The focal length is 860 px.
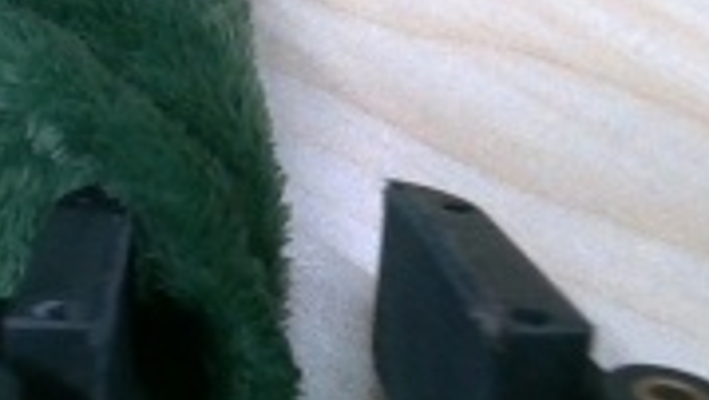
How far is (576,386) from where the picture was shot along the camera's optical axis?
74 mm

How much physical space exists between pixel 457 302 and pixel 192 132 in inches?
1.15

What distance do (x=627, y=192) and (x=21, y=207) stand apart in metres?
0.085

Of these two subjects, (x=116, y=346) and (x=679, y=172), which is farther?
(x=679, y=172)

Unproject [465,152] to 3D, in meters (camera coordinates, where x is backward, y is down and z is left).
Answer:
(-0.131, -0.007, -0.015)

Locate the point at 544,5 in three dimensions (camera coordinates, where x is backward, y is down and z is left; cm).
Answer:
(-14.5, -3.1, -2.9)

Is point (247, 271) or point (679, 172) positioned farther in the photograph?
point (679, 172)

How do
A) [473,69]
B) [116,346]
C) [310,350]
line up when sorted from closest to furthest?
[116,346], [310,350], [473,69]

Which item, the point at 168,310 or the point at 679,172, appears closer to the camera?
the point at 168,310

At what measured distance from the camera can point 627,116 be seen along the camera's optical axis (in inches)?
5.38

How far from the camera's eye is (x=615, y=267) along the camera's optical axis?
125mm

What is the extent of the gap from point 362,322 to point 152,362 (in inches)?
1.65

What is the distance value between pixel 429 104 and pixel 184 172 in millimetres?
64

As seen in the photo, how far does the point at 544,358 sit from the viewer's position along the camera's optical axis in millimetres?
73

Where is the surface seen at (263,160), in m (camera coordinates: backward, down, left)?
(-0.092, -0.004, 0.010)

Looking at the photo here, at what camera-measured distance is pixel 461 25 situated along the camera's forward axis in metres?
0.143

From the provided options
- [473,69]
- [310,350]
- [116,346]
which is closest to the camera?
[116,346]

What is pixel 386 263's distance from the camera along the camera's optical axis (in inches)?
3.80

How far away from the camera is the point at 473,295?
77 mm

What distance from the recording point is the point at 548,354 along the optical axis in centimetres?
7.3

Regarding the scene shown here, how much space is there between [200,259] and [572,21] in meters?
0.088

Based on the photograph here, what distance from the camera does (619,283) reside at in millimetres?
124
